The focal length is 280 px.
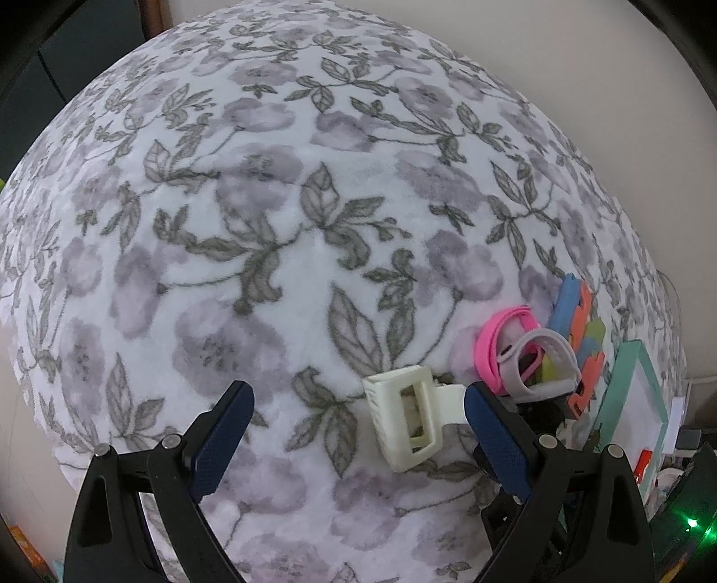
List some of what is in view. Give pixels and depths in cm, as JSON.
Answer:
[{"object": "floral grey-and-white fleece blanket", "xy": [269, 224], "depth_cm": 16.1}]

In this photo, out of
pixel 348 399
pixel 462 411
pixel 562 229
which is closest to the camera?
pixel 462 411

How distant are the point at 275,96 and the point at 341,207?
0.459ft

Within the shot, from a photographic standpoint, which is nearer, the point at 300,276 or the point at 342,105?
the point at 300,276

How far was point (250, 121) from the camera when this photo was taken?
0.572 feet

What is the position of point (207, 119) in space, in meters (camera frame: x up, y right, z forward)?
(0.161, -0.128, 0.169)

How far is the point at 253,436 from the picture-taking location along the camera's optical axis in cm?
13.7

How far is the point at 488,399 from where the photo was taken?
0.093 m

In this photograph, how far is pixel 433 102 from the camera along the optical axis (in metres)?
0.211

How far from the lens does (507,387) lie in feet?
0.476

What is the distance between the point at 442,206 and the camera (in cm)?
18.4

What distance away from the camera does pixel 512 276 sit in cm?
18.4

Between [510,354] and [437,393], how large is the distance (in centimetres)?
5.1

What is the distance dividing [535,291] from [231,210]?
0.232 meters

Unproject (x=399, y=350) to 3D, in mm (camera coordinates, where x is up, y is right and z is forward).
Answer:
(-25, 25, 160)

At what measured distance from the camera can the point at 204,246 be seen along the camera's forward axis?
5.95 inches

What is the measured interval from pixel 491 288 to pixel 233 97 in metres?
0.275

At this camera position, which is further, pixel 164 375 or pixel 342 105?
pixel 342 105
